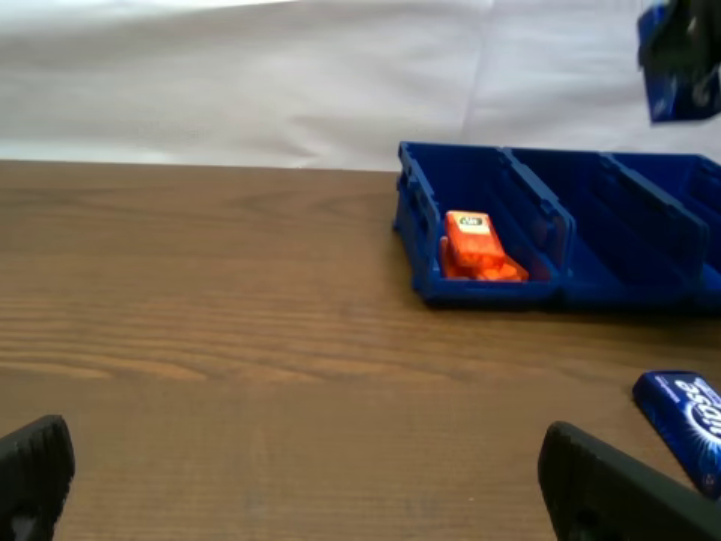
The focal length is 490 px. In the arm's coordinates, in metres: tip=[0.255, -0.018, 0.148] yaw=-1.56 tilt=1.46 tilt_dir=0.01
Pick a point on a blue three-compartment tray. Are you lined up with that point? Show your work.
Blue three-compartment tray: at (634, 230)
Spot straight below the gripper: below the image
Gap right in the image ≈ 0.271 m
Gap up in the image ≈ 0.317 m
Image right, in the arm's axes = (cos(yaw), sin(yaw)) = (cos(-1.56), sin(-1.56)) = (0.011, -1.000)
Image up, in the arm's axes = (-sin(yaw), cos(yaw)) = (1.000, 0.011)
Move = gap right * image right + gap up * image up = 0.271 * (0.011, -1.000) + 0.317 * (1.000, 0.011) = (0.320, -0.268) m
Target = tip + move = (0.255, -0.018) + (0.320, -0.268) = (0.575, -0.286) m
Distance to move = sqrt(0.320^2 + (-0.268)^2) = 0.417 m
Lined up (within 0.02 m)? 0.417 >= 0.02, so no
